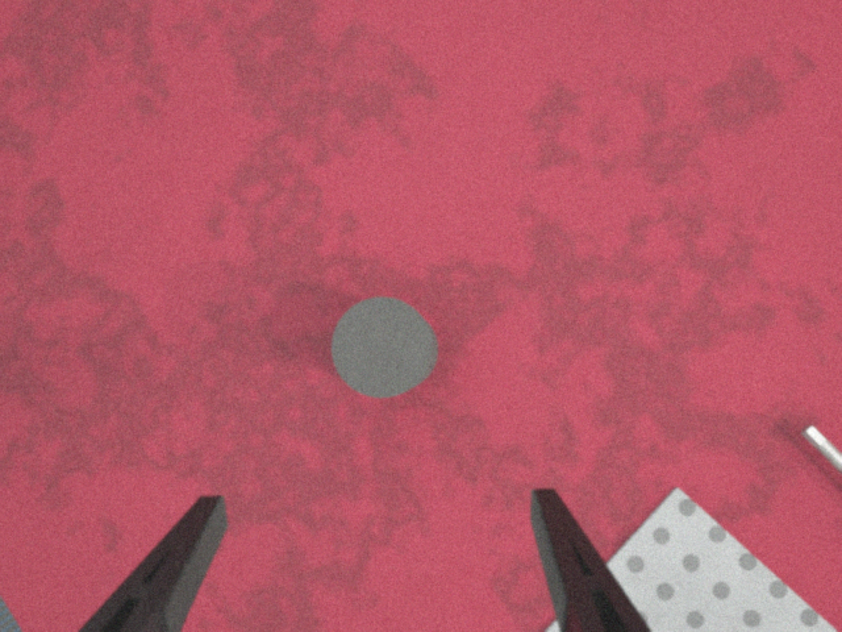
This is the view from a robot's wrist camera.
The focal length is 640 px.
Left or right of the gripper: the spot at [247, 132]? Left.
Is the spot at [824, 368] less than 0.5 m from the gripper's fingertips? Yep.
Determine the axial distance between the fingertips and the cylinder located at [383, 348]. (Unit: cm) About 16.3 cm.
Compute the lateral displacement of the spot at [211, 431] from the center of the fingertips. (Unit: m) 0.111 m left.
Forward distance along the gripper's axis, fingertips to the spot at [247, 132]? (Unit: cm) About 28.2 cm.
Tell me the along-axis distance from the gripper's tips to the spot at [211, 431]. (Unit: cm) About 21.9 cm.
